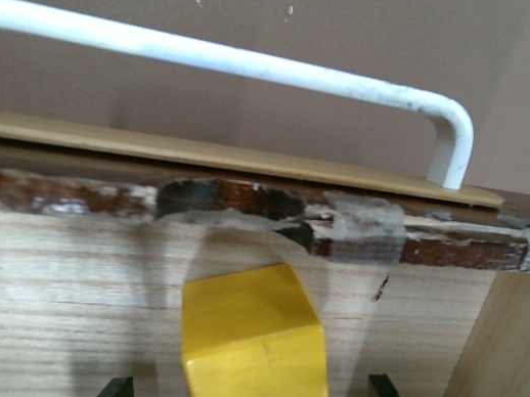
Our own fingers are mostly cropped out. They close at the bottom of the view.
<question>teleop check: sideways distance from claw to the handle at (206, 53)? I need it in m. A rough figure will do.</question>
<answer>0.01 meters left.</answer>
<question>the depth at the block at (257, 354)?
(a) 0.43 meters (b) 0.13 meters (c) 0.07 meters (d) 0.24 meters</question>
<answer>b</answer>
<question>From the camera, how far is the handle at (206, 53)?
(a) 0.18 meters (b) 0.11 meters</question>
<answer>b</answer>
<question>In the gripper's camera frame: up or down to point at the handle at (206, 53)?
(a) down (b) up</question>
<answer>b</answer>
